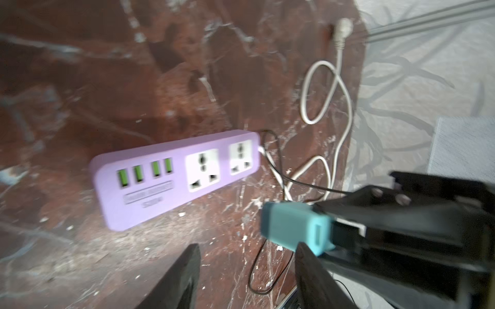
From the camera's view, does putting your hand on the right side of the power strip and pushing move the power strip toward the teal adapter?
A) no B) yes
A
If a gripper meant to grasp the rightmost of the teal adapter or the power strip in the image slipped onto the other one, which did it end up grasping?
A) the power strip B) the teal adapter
A
